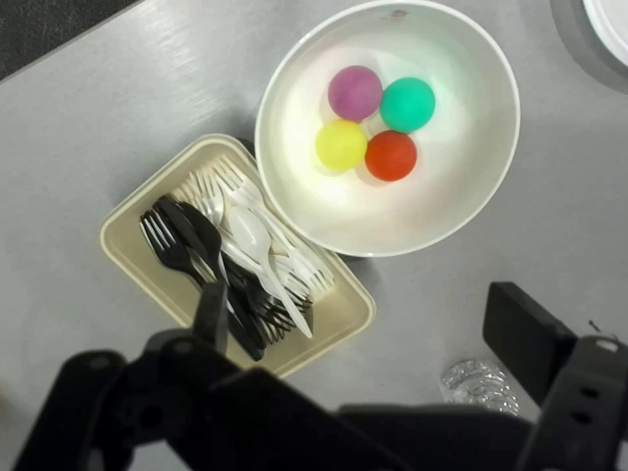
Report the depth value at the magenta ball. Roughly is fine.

That's 0.34 m.

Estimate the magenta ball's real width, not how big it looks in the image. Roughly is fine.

Looks like 0.04 m.

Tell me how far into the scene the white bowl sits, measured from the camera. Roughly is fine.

It's roughly 0.34 m from the lens.

